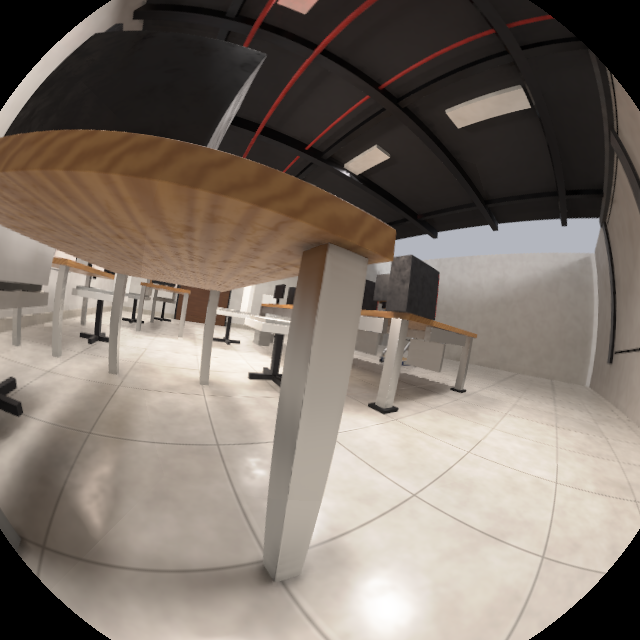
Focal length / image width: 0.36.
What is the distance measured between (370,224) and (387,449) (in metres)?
1.159

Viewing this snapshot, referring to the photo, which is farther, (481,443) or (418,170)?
(418,170)

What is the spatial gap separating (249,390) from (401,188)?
17.133 feet

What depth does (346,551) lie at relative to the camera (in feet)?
1.310

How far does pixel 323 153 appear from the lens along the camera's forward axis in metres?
3.707

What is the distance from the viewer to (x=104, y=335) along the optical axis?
1.689 m

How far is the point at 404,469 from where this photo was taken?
0.858 m

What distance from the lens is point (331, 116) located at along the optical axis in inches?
108.57

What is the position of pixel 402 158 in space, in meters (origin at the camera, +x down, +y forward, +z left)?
(-3.124, 3.496, -1.596)

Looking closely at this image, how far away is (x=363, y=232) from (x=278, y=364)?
5.636 ft

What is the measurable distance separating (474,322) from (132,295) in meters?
9.500

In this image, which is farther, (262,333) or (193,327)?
(193,327)

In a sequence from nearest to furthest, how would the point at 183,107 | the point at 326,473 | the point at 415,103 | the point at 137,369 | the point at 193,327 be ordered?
the point at 183,107, the point at 326,473, the point at 137,369, the point at 415,103, the point at 193,327

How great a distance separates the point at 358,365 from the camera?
3730 mm

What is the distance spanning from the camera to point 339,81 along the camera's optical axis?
198.2cm

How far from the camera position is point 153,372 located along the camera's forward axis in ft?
4.769

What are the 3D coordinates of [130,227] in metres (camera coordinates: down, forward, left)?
(-0.150, 0.262, 0.307)

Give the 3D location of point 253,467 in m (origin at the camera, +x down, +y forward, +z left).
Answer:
(0.581, 0.754, 0.262)

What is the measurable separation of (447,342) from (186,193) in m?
2.328

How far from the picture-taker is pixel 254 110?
2667mm

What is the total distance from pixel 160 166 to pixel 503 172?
17.132 ft

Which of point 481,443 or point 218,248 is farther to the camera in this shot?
point 481,443

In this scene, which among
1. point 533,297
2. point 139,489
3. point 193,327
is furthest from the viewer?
point 533,297
